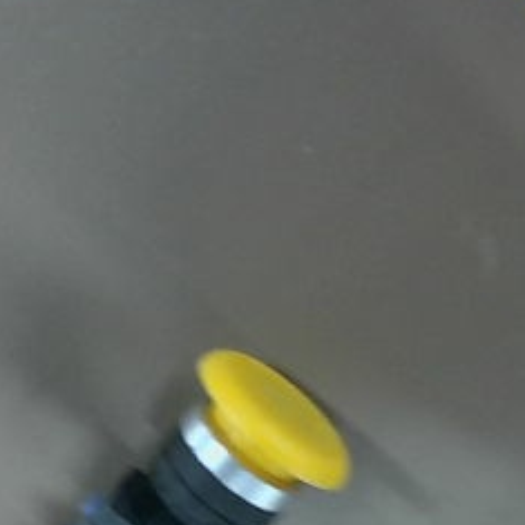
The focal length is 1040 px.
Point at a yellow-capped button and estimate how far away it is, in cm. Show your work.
Position in the image: (262, 418)
Opposite edges: (203, 357), (334, 488)
Size in the image = √((334 − 203)² + (488 − 357)²) = 185 px
Real size ≈ 3.9 cm
Depth = focal length × real size ÷ size in the image = 1040 × 3.9 ÷ 185 = 21.9 cm
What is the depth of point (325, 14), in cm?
22.6
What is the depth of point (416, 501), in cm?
24.4
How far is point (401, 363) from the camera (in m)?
0.24
